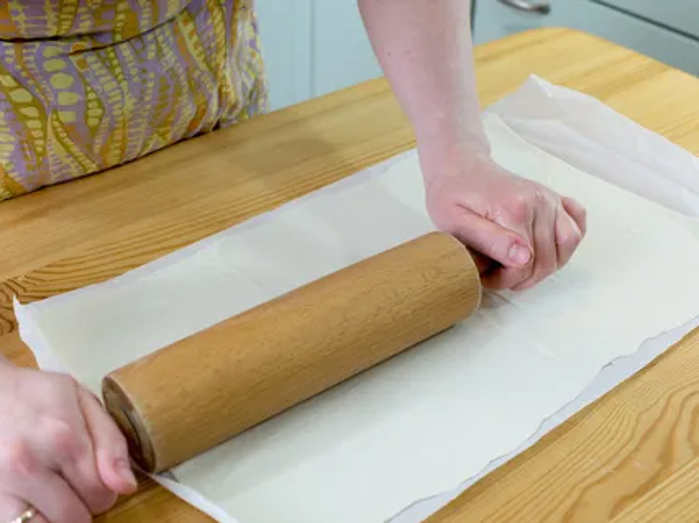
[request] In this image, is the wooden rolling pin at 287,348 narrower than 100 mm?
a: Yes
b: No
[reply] a
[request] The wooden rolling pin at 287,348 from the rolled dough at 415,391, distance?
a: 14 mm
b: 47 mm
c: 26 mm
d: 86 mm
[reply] d
